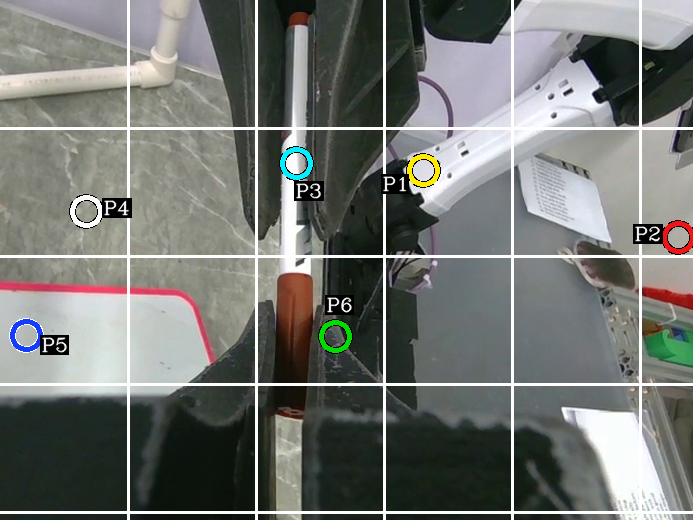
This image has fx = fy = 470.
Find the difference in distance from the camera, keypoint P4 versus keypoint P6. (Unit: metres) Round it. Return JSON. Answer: {"estimate_m": 0.39}
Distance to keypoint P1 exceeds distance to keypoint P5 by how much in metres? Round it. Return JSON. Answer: {"estimate_m": 0.19}
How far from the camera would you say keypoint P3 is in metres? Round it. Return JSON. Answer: {"estimate_m": 0.15}
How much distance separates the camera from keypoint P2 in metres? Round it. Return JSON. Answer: {"estimate_m": 1.50}
